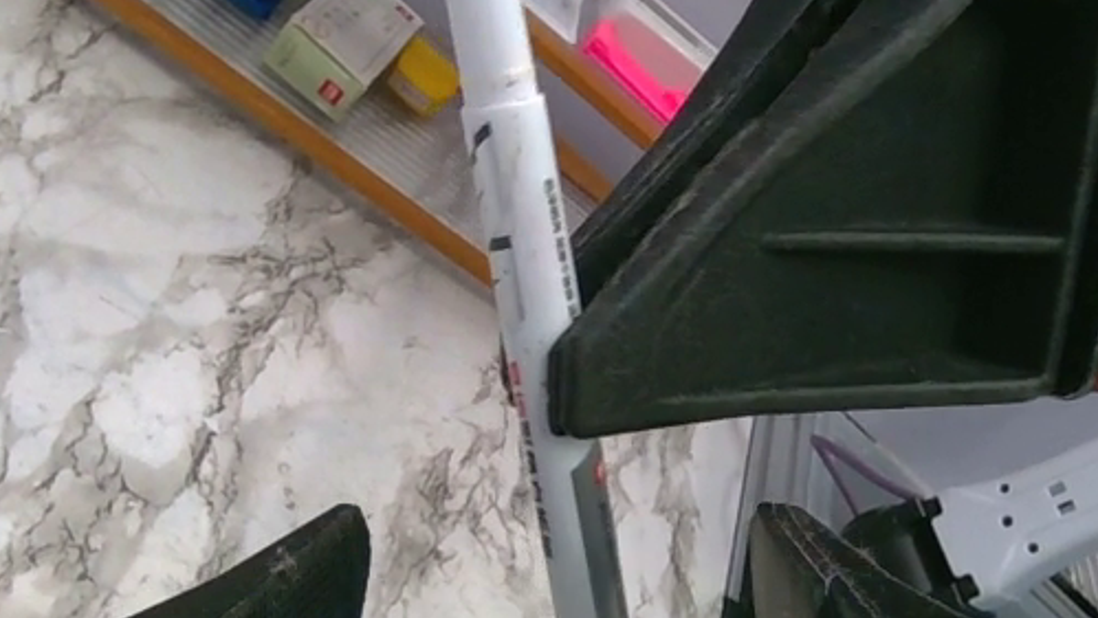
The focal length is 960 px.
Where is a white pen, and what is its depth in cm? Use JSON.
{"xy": [502, 102], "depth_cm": 10.8}
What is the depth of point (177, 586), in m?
0.38
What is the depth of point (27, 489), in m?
0.36
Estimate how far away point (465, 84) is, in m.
0.11
